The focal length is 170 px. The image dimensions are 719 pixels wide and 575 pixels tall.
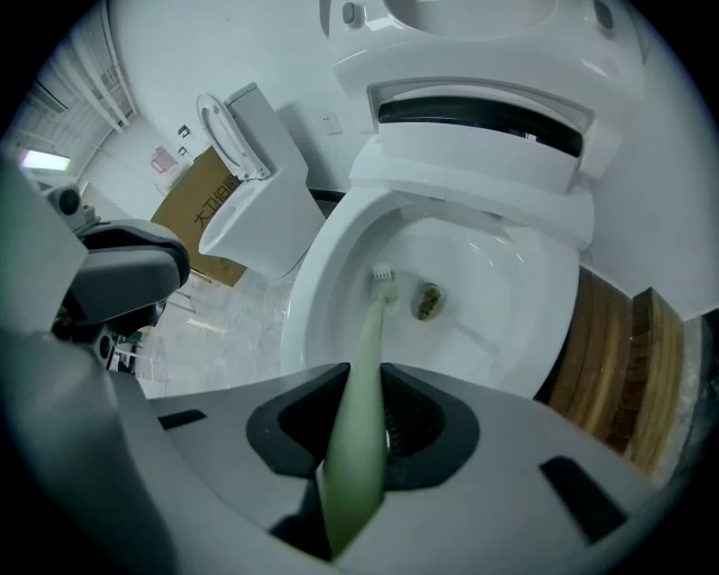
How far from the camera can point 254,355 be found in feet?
2.417

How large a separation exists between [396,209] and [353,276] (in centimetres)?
16.9

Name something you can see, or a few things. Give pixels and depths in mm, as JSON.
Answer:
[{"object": "toilet bowl", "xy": [507, 281], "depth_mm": 243}, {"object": "toilet brush", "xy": [367, 361], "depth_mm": 105}]

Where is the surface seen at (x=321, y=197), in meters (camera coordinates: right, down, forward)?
(-0.257, -0.545, 0.989)

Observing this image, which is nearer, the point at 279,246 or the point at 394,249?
the point at 394,249

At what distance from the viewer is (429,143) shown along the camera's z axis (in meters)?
0.198

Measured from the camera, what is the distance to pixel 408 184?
25.1 centimetres

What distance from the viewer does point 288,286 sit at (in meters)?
0.843

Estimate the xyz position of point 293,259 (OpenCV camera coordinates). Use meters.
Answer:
(-0.369, -0.124, 0.868)

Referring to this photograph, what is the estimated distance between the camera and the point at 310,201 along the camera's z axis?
77.4 centimetres

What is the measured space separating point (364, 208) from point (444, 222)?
0.184 m

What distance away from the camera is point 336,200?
96.2 centimetres

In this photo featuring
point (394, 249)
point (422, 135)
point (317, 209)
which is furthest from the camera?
point (317, 209)

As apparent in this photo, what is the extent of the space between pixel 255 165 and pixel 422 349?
0.801 metres

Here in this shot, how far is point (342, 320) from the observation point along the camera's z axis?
0.327 meters

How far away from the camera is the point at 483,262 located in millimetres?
295

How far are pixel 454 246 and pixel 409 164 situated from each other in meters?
0.195

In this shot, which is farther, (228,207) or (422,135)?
(228,207)
